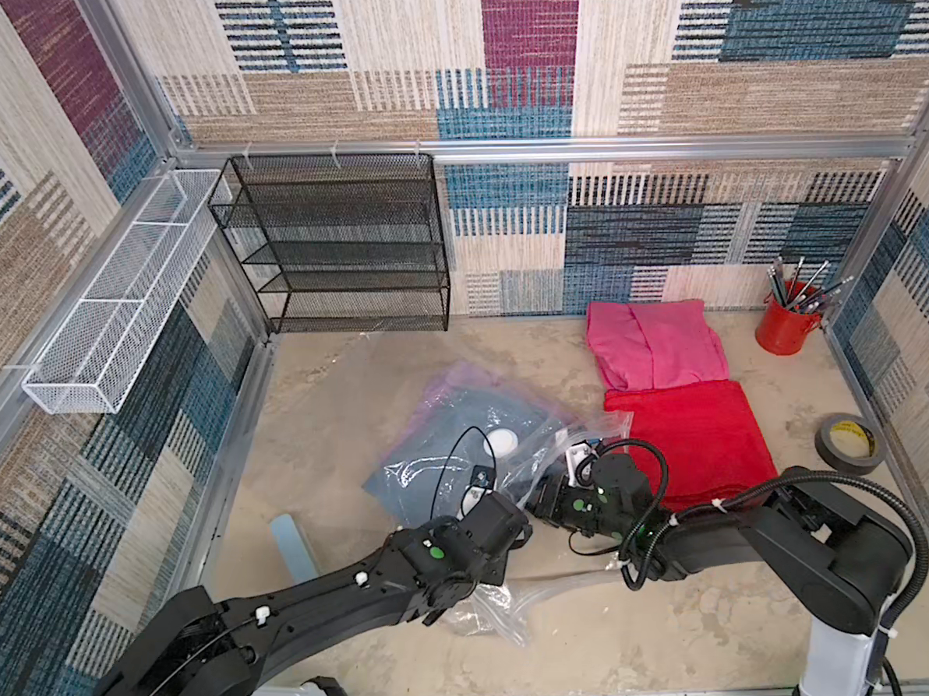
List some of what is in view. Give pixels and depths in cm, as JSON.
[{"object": "pink folded trousers", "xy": [641, 344], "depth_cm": 110.6}]
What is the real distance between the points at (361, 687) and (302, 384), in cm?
56.6
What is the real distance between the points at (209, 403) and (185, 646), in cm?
69.6
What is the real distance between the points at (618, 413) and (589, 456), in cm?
9.2
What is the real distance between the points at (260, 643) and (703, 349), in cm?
87.6
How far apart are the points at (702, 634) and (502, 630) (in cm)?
28.8
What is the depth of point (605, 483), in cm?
72.4
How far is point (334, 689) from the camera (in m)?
0.68
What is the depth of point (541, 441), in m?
0.89
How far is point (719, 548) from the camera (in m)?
0.62
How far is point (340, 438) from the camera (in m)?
1.06
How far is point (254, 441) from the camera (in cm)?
105.4
